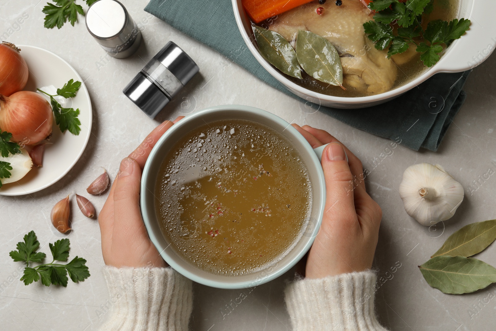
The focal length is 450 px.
What is the real-world size of the salt shaker at (161,79) at its longest? In m, please.
About 0.063 meters.

What size is the parsley sprig at (51,267) along its longest edge? In m, please.
About 0.075 meters.

the salt shaker at (161,79) how wide
In m, please.
About 0.037 meters.

Please estimate the real-world length of the stainless steel shaker lid at (146,95), taking its longest visible dimension. In m, please.
About 0.037 meters.

What would you say the width of the bowl of broth at (232,196) is? In m, please.
About 0.136 meters.

